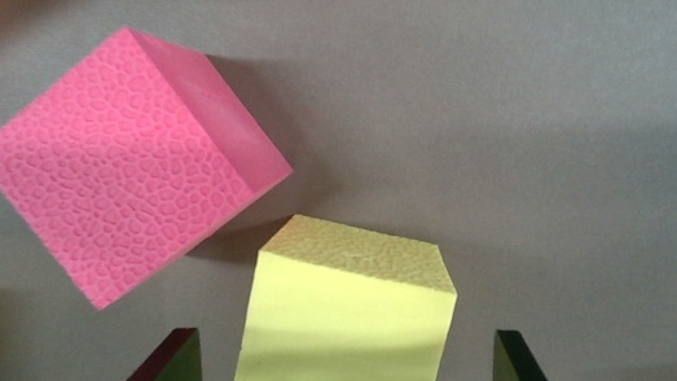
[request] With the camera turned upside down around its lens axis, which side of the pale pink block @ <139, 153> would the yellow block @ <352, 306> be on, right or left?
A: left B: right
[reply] A
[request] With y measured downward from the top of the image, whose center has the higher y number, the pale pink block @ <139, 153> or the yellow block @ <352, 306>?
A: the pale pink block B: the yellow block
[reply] B
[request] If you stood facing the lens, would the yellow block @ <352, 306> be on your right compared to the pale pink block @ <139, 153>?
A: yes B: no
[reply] B
